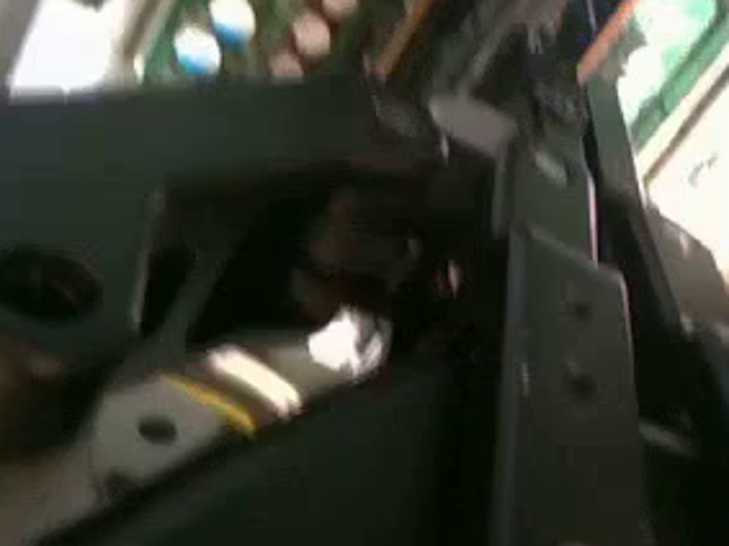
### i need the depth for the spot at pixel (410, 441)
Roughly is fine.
80 millimeters

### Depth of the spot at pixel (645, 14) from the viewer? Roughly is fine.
177 millimeters

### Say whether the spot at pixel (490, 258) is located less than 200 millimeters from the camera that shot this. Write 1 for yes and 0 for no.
1

